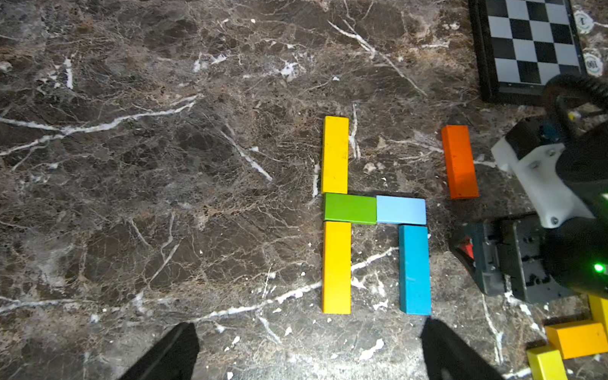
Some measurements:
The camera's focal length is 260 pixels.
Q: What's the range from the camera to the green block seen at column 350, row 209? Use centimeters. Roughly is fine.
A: 29 cm
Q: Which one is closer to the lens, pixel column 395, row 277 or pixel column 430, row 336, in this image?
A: pixel column 430, row 336
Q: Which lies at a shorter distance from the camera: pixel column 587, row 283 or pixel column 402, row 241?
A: pixel column 587, row 283
